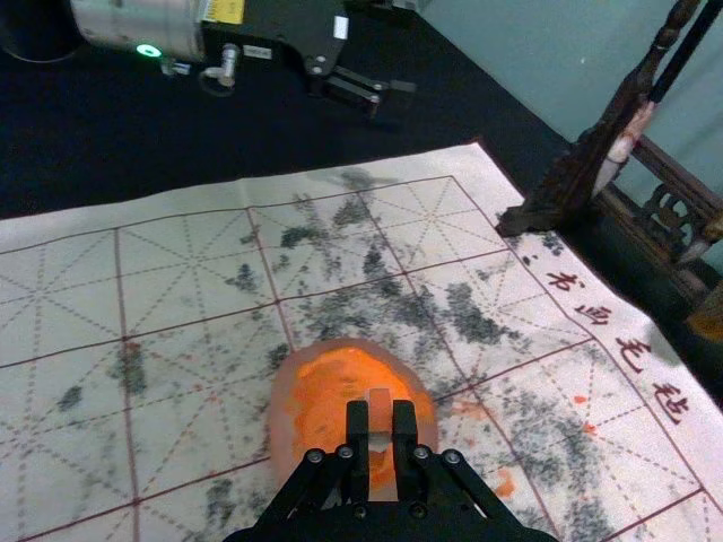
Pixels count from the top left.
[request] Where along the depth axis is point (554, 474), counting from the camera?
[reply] around 245 mm
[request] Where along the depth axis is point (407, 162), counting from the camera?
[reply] around 431 mm
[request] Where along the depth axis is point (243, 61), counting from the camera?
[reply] around 305 mm
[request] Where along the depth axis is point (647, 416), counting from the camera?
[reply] around 272 mm
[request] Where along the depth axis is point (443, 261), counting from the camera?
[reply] around 350 mm
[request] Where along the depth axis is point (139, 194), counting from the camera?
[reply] around 361 mm
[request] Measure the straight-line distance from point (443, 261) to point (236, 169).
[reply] around 199 mm
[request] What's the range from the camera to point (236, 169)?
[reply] around 395 mm
